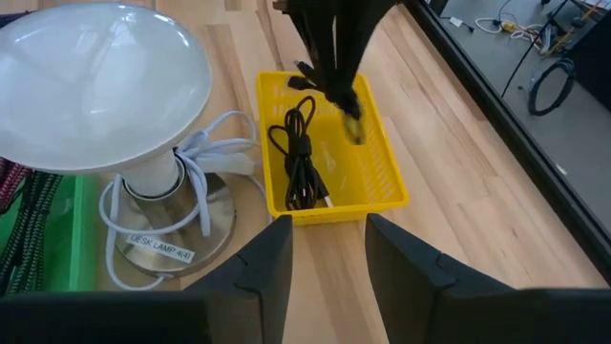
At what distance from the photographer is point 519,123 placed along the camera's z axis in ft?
1.198

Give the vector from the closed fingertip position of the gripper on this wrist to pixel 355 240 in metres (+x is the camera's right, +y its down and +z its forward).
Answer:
(0.038, 0.042, 0.174)

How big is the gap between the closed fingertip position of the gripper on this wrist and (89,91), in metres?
0.104

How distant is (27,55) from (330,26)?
0.153 meters

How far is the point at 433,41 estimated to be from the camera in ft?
1.509

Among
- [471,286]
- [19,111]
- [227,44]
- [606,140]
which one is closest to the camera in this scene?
[471,286]

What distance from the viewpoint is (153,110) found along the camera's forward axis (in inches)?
4.81

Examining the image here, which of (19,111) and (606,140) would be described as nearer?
(19,111)

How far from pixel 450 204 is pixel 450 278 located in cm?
28.1

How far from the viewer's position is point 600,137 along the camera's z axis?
1.632m

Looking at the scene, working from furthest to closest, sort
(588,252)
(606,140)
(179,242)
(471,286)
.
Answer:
(606,140) > (588,252) > (179,242) > (471,286)

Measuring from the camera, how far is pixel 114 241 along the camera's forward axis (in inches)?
8.77

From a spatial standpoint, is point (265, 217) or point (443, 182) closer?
point (265, 217)

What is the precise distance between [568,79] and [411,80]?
167.9cm

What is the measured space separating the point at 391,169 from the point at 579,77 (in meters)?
2.331

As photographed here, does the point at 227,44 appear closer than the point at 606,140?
Yes

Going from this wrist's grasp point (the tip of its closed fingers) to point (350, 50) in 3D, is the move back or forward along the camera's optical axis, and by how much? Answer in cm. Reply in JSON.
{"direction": "forward", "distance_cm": 10.5}

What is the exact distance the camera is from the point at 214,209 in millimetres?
259

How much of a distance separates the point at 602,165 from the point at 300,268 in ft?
6.432

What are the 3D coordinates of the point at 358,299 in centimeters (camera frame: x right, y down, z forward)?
(4.7, 10.4, 25.6)

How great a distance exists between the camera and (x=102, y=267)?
0.237 meters

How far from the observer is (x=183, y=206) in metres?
0.212

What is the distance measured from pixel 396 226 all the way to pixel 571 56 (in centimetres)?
251.2

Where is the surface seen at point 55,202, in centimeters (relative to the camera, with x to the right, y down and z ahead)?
(-20.3, 2.3, 25.3)

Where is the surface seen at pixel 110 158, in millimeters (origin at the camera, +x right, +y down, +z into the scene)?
(-70, -6, 112)

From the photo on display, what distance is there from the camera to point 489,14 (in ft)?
7.277

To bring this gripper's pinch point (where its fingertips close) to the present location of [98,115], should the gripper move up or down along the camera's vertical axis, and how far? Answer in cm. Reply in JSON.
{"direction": "up", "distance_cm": 4.0}
